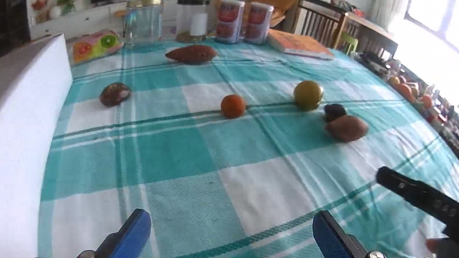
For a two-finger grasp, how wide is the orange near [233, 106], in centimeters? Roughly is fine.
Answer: 3 cm
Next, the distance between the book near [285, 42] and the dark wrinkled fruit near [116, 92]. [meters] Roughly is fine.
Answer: 0.47 m
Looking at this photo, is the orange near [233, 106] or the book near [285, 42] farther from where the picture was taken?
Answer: The book
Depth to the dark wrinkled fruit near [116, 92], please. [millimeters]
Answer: 259 mm
